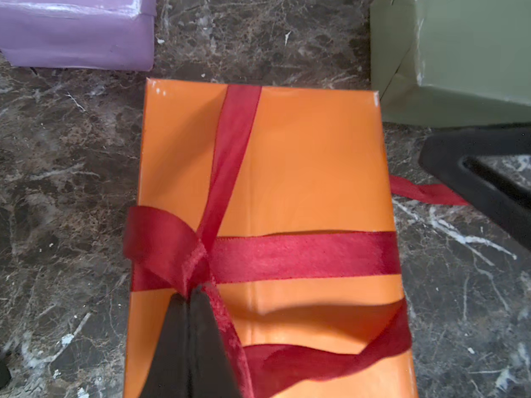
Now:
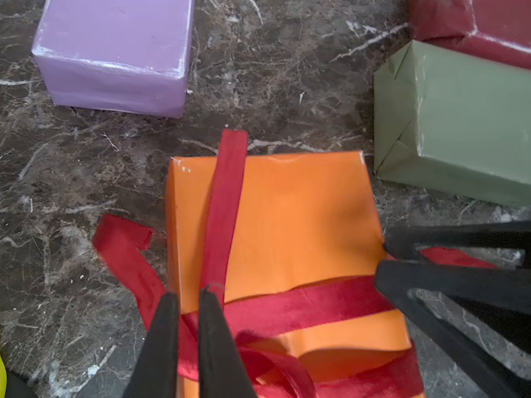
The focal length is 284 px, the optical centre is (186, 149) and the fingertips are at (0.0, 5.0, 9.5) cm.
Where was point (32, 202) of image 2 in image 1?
out of view
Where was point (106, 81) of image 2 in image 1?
[56, 29]
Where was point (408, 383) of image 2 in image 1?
[400, 337]
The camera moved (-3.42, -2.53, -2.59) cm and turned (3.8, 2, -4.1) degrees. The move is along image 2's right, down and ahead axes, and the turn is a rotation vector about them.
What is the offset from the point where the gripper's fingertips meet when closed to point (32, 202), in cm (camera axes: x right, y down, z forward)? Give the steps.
Match in image 1: out of view, so can't triangulate
Depth ≈ 27.2 cm
Right of the camera ≈ -14.8 cm
Down from the camera ≈ 4.8 cm
From the fingertips = (right, down, depth) - fingertips = (-14.8, 4.8, 27.2) - (0.0, 5.0, 9.5) = (-14.8, -0.2, 17.7) cm
Between the fingers? no
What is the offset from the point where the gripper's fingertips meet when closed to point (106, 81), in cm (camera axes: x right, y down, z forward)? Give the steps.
Match in image 1: (56, 29)
Lens distortion: small
Without the rotation = (56, 29) rotated by (-3.8, -2, 4.1) degrees = (56, 40)
Disparity in x = 56 - 106 = -50 px
Pixels from centre = 56 - 186 = -130 px
Depth = (focal length · move right - pixels from centre · move ahead) / disparity = (284 · (-3.42) - (-130) · (-2.59)) / (-50) = (-971.28 - 336.7) / (-50) = -1307.98 / (-50) = 26.2 cm
Right of the camera ≈ -7.4 cm
Down from the camera ≈ -5.9 cm
From the fingertips = (right, down, depth) - fingertips = (-7.4, -5.9, 26.2) - (0.0, 5.0, 9.5) = (-7.4, -10.9, 16.7) cm
Between the fingers? no
